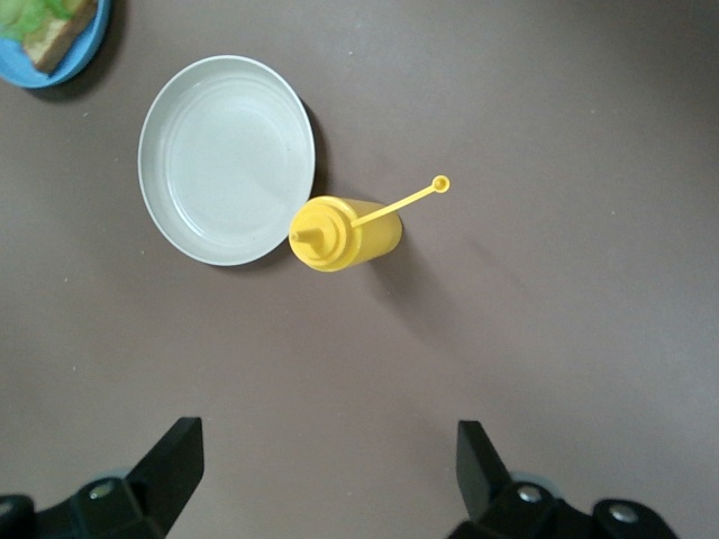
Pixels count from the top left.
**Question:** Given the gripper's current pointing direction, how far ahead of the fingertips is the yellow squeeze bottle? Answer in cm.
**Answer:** About 10.2 cm.

